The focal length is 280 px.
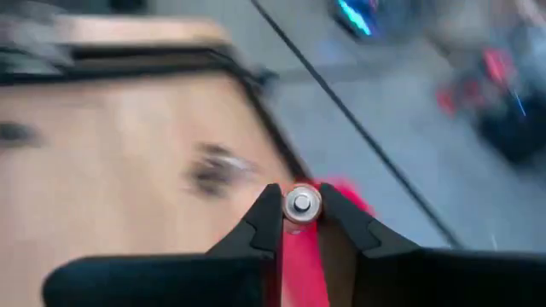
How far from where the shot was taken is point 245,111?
0.497 meters

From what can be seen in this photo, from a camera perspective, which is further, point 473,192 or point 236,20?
point 236,20

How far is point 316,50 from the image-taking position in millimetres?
2465

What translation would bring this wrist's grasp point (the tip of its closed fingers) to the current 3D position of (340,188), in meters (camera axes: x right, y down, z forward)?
(0.070, 0.024, 0.214)

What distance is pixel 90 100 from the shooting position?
0.418 metres

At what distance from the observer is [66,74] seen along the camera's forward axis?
1.375ft

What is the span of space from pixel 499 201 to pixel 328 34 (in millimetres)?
2023

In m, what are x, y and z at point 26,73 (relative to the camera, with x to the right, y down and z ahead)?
(-0.354, -0.114, 0.393)

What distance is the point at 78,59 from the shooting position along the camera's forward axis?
44.3cm

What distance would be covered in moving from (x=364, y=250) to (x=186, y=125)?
1.363 feet

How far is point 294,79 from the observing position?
206.8 centimetres

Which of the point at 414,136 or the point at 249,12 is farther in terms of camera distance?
the point at 249,12

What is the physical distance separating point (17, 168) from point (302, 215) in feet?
1.294

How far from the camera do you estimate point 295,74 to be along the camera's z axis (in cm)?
211.6

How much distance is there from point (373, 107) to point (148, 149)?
80.63 inches

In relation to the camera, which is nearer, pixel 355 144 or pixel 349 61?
pixel 355 144

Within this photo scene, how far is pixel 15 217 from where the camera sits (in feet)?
0.970

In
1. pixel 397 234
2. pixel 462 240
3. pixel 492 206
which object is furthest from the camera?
pixel 492 206

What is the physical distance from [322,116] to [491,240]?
1.283m

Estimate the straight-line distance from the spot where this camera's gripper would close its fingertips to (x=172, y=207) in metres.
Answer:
0.282

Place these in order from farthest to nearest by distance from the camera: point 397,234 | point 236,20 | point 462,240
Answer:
point 236,20, point 462,240, point 397,234

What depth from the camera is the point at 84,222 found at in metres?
0.311

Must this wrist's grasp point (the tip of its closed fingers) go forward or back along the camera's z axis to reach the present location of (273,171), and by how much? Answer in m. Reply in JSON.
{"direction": "forward", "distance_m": 0.320}

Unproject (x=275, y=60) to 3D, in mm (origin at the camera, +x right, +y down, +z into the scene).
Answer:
(29, -721, 2157)

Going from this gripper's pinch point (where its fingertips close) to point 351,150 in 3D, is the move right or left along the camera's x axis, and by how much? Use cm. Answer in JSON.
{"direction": "right", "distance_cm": 49.5}

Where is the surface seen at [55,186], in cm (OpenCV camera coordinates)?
(-26.0, 4.0, 32.6)

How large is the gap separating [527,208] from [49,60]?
2.739 metres
